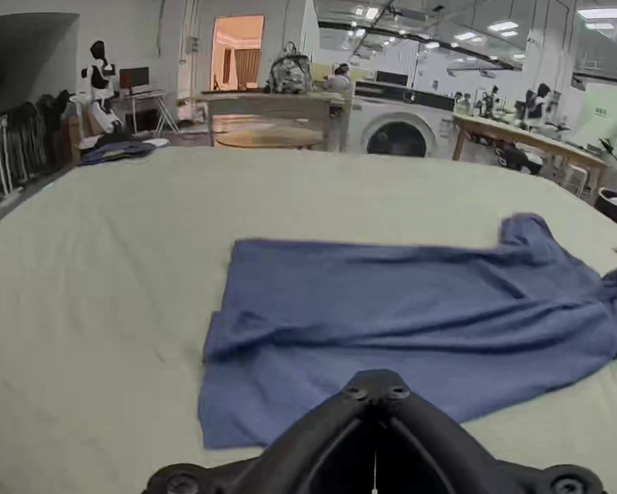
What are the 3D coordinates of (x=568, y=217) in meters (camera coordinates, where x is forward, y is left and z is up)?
(0.595, -0.783, 0.097)

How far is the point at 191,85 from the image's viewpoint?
5292 mm

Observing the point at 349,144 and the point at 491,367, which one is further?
the point at 349,144

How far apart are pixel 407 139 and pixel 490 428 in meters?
1.54

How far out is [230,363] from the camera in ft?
0.83

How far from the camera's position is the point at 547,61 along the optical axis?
3764mm

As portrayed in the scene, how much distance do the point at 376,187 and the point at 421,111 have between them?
98.9 centimetres

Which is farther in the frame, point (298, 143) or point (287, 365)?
point (298, 143)

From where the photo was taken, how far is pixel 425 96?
4.216ft

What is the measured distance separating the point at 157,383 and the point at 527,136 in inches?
81.25

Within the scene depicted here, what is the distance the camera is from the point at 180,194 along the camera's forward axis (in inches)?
23.12

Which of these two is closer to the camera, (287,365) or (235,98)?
(287,365)

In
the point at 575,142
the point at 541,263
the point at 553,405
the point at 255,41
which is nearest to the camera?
the point at 553,405

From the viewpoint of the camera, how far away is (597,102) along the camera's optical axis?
2.60 metres

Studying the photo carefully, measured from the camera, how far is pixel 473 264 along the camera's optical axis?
376 mm

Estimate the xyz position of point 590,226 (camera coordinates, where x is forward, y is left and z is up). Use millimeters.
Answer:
(552, -855, 70)

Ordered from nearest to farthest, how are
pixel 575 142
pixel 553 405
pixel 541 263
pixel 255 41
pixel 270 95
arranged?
pixel 553 405 → pixel 541 263 → pixel 270 95 → pixel 575 142 → pixel 255 41

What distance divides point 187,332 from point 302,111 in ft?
4.92

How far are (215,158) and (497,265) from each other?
32.37 inches

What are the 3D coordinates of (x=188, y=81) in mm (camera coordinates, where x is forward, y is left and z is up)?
(5149, 2789, 3502)

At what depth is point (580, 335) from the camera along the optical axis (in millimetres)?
236

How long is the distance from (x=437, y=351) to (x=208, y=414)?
23.4 cm

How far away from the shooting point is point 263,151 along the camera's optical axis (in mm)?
927
